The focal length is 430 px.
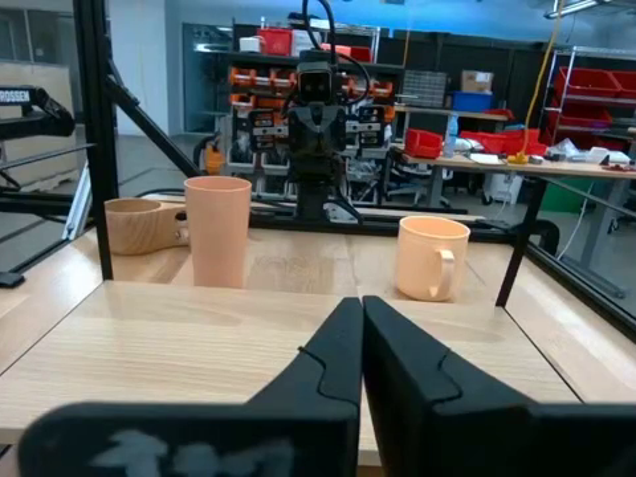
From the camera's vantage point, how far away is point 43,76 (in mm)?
3671

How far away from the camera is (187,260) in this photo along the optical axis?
1.974 feet

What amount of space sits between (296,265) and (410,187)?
132.05 inches

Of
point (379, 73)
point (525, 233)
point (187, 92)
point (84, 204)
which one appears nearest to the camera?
point (525, 233)

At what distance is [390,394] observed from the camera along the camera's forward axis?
2.98 inches

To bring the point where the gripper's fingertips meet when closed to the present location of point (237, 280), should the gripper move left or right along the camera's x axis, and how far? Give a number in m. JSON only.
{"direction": "left", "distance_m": 0.107}

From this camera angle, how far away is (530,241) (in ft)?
2.40

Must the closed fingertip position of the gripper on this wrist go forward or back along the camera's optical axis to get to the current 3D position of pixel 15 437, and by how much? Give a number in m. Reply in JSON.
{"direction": "forward", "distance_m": 0.134}

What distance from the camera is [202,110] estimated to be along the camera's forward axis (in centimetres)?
486.1

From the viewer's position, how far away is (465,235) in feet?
1.66

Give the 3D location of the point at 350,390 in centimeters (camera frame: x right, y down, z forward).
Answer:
(0.5, 2.2, 6.1)

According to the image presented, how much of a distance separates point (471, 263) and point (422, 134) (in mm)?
1816

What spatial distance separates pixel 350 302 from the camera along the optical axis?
10.0cm

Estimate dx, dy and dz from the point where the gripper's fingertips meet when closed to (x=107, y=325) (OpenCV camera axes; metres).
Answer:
(-0.183, 0.052, 0.241)

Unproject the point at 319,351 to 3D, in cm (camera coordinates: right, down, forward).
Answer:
(0.0, 1.9, 7.3)

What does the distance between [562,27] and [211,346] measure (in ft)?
17.99

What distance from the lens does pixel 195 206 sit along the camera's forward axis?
18.57 inches

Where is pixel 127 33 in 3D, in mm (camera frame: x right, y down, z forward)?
(-2004, -2158, 4487)

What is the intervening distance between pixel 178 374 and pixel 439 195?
8.130 ft

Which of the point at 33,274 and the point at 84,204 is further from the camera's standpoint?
the point at 84,204

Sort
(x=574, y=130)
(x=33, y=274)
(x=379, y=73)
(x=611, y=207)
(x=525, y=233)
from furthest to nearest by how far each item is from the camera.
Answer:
(x=574, y=130)
(x=611, y=207)
(x=379, y=73)
(x=33, y=274)
(x=525, y=233)

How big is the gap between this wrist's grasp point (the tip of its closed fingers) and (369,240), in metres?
0.64

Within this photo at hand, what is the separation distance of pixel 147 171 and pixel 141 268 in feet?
13.60

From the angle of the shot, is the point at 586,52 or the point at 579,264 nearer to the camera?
the point at 579,264

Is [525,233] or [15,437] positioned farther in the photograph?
[525,233]

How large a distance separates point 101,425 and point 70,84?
4736 millimetres

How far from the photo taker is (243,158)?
240.9 centimetres
